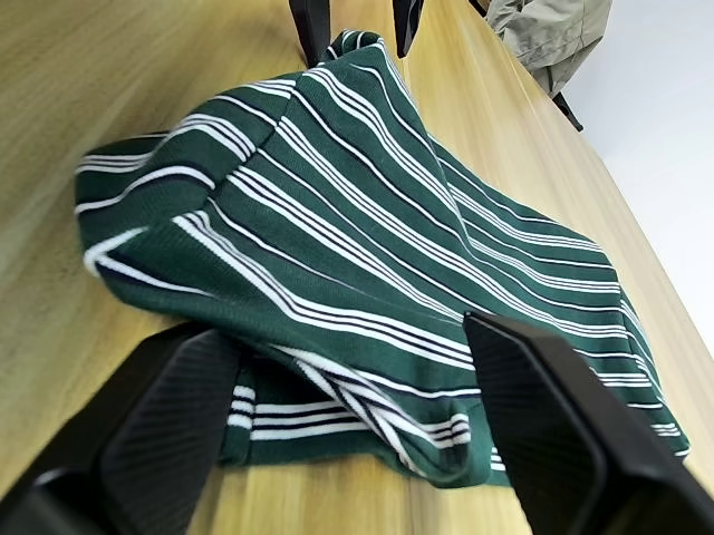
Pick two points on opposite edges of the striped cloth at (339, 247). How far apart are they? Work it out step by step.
Real size ≈ 16.3 cm
Endpoints: (261, 81), (453, 486)
Apparent size = √((453 − 261)² + (486 − 81)²) = 448 px
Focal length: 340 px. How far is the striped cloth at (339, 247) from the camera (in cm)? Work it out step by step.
Distance from the camera = focal length × real size ÷ apparent size = 340 × 16.3 ÷ 448 = 12.4 cm
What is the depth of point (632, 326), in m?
0.27
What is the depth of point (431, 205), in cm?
18.5
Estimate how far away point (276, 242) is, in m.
0.12
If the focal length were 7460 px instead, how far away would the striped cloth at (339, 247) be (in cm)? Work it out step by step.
Distance from the camera = focal length × real size ÷ apparent size = 7460 × 16.3 ÷ 448 = 271.4 cm
